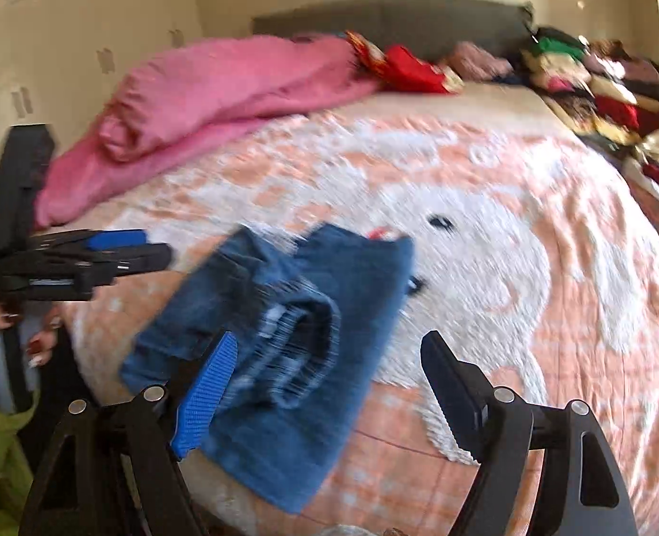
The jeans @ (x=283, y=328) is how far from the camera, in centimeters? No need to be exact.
About 20 centimeters.
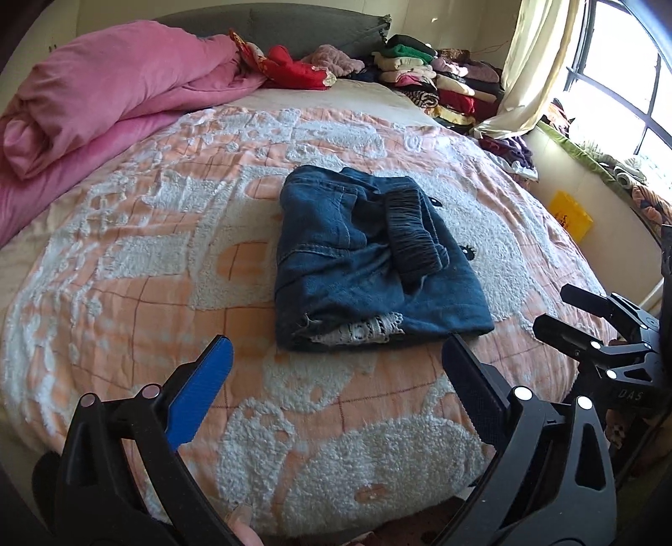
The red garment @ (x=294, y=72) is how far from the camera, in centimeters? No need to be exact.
About 79 centimeters.
